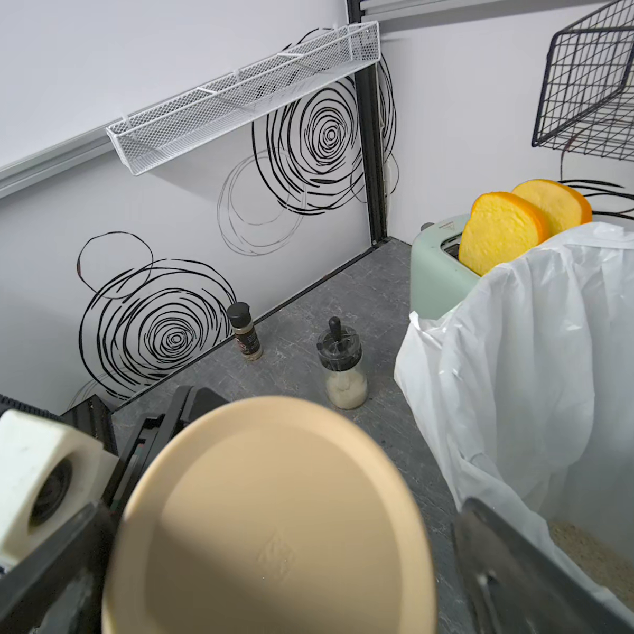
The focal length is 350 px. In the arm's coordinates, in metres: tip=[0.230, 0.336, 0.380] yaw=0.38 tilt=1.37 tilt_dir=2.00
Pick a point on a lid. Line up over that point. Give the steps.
Lid: pixel (271, 531)
Going straight down, the gripper lands at: (286, 517)
Offset right in the picture: about -0.001 m
Offset up in the picture: about -0.006 m
Picture right, in the arm's axes = (cos(yaw), sin(yaw)) = (cos(0.38), sin(0.38)) = (0.929, 0.371)
Picture up, in the arm's axes = (-sin(yaw), cos(yaw)) = (-0.371, 0.929)
Move = offset right * picture right + offset up * picture up = -0.001 * (0.929, 0.371) + (-0.006) * (-0.371, 0.929) = (0.001, -0.006) m
Target = tip + move = (0.230, 0.336) + (0.001, -0.006) = (0.231, 0.330) m
Length of the move = sqrt(0.001^2 + (-0.006)^2) = 0.006 m
Lined up already (within 0.02 m)? 0.006 < 0.02, so yes
